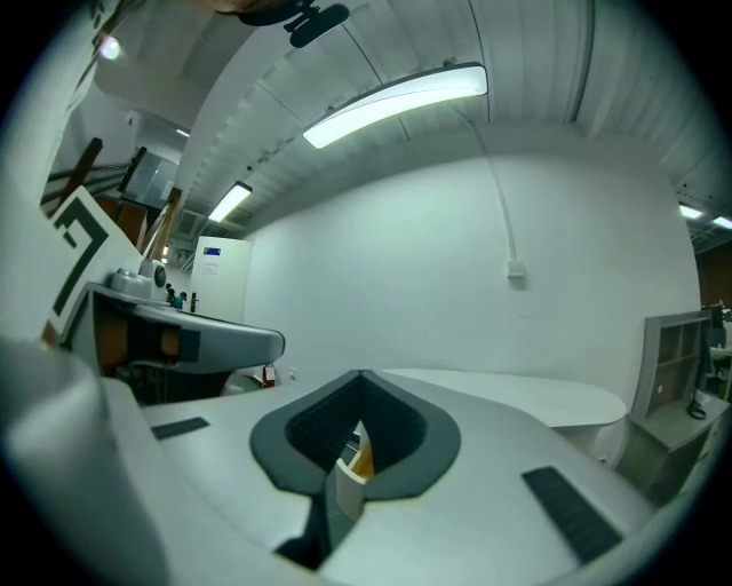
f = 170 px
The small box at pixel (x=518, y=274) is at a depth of 0.72 m.
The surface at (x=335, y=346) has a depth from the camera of 1.31 m.
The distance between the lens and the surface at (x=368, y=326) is 1.18 m.
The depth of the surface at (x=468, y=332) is 0.86 m.
